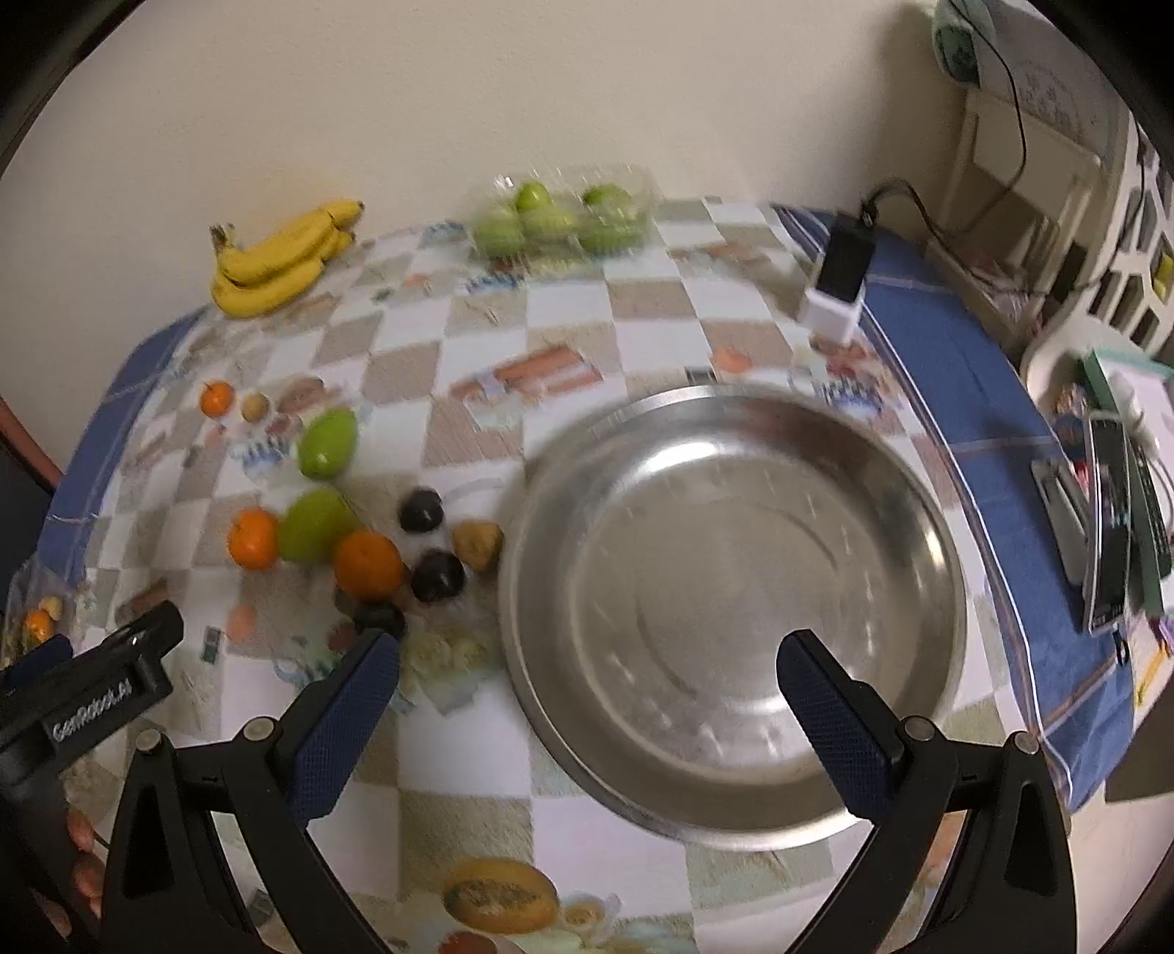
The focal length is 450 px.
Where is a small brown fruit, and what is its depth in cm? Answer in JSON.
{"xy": [478, 544], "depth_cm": 21.6}
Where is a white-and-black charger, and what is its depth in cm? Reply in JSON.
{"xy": [841, 283], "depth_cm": 27.7}
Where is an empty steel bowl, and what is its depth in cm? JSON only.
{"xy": [734, 602], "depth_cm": 21.3}
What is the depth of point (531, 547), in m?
0.205
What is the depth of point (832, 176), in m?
0.397
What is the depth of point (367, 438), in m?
0.284
